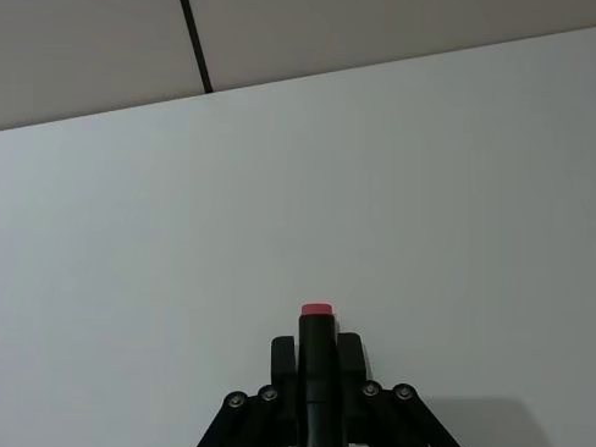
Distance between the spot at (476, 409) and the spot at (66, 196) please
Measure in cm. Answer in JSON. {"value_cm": 19.9}
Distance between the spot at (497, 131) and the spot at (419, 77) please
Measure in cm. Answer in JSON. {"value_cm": 4.7}
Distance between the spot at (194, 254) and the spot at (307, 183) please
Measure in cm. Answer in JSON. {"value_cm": 5.9}
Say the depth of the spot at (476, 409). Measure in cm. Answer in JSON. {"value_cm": 18.0}
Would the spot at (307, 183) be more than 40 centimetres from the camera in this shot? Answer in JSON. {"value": false}
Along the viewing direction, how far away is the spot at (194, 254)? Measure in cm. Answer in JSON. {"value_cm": 20.9}
